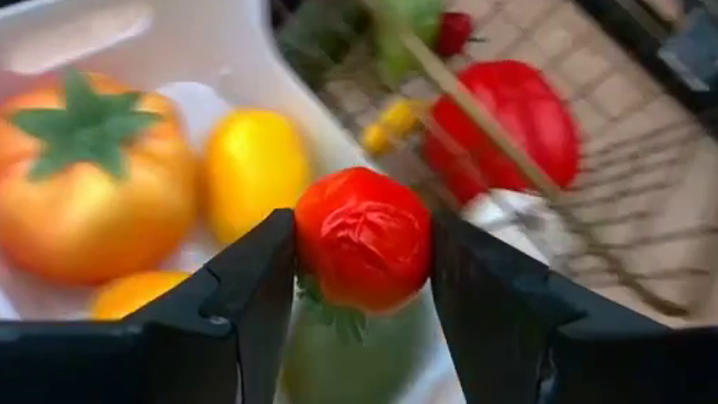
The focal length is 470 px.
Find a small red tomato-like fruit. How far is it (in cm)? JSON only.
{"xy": [362, 212], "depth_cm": 9.6}
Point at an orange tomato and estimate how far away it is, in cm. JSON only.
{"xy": [91, 225], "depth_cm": 15.0}
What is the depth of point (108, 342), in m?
0.035
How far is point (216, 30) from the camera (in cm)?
21.9
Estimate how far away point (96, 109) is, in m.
0.164
